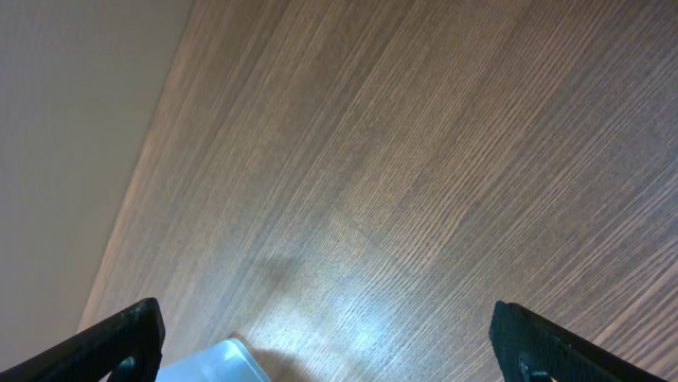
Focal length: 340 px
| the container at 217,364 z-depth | 0.36 m |
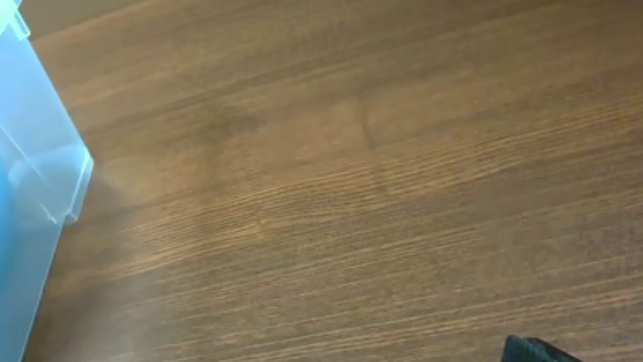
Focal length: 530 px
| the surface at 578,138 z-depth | 0.30 m |
